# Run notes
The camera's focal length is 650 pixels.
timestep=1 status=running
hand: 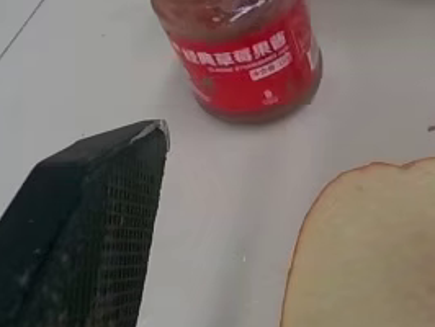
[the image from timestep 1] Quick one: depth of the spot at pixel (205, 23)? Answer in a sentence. It's 23.9cm away.
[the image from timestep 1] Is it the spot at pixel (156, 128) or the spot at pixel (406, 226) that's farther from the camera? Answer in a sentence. I'd go with the spot at pixel (406, 226).
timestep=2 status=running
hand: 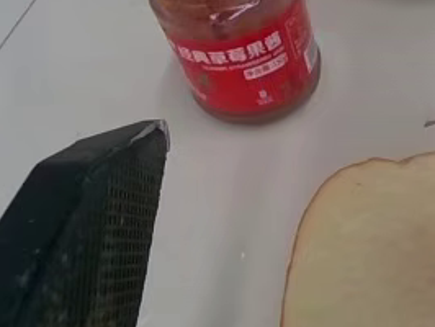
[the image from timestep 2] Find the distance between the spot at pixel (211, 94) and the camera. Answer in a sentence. The camera is 27.1cm from the spot at pixel (211, 94).
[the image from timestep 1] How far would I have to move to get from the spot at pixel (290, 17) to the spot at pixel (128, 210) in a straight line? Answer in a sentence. My estimate is 17.2cm.
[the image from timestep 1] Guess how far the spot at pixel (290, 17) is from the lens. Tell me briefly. About 24.4cm from the camera.
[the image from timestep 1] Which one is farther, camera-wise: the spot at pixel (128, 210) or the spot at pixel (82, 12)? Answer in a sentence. It would be the spot at pixel (82, 12).
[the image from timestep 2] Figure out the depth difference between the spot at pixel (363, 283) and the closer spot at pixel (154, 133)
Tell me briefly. Estimated 12.1cm.
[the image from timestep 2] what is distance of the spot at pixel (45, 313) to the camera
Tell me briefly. Looks like 6.7cm.
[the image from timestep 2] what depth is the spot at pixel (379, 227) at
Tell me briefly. 22.9cm or so.
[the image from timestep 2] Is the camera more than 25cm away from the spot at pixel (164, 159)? no
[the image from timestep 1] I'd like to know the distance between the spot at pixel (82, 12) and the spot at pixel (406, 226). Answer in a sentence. The distance is about 23.9cm.
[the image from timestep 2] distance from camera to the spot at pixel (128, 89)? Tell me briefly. Approximately 33.2cm.
